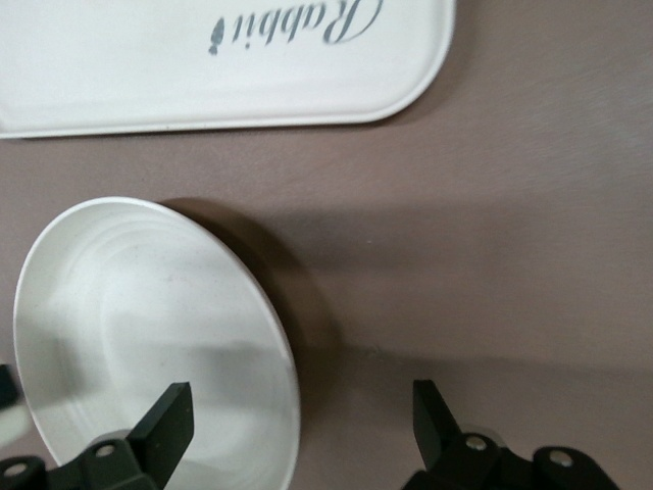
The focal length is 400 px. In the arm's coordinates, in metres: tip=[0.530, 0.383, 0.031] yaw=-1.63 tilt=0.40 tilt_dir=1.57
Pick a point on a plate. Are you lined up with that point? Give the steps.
Plate: pixel (137, 303)
Where the gripper would land: (330, 361)
Gap right in the picture ≈ -0.120 m
Gap up in the picture ≈ 0.018 m
Picture right, in the arm's axes = (cos(yaw), sin(yaw)) = (cos(-1.63), sin(-1.63)) = (-0.059, -0.998)
Picture up, in the arm's axes = (-sin(yaw), cos(yaw)) = (0.998, -0.059)
Move = gap right · picture right + gap up · picture up = -0.120 · (-0.059, -0.998) + 0.018 · (0.998, -0.059) = (0.025, 0.119) m
Target = tip + move = (0.530, 0.383) + (0.025, 0.119) = (0.555, 0.502) m
Distance to move = √(0.025² + 0.119²) = 0.122 m
Lined up (within 0.02 m)? 0.122 ≥ 0.02, so no
